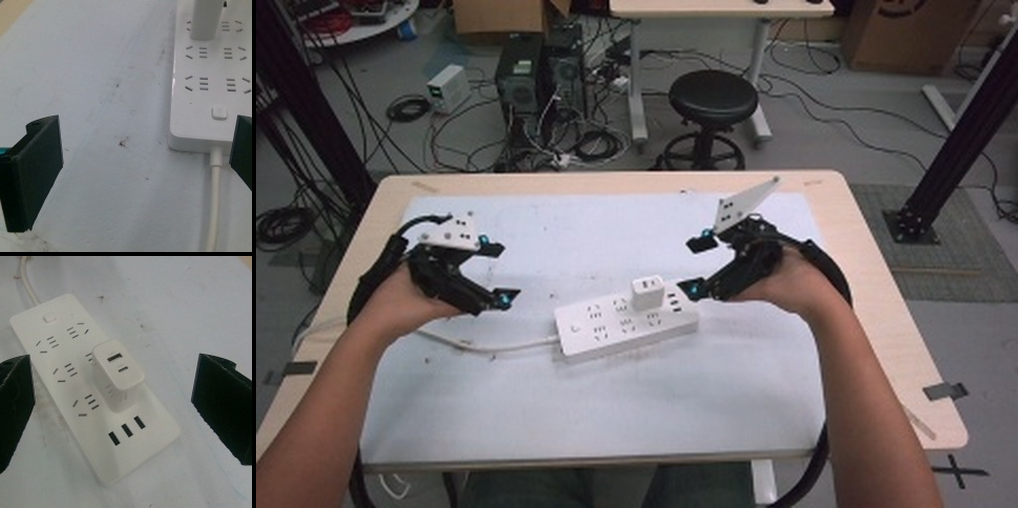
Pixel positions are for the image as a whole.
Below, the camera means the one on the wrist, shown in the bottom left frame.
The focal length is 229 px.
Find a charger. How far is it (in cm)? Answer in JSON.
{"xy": [118, 375], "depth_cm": 19.5}
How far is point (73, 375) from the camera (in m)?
0.23
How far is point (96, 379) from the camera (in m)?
0.22
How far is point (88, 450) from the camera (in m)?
0.20
